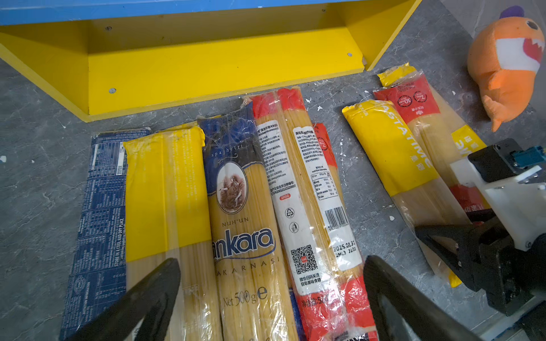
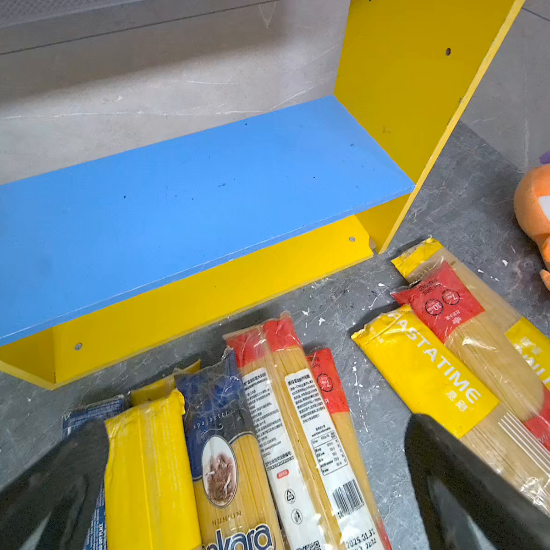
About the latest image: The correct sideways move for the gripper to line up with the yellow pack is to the left.
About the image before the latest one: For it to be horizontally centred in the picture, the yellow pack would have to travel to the left.
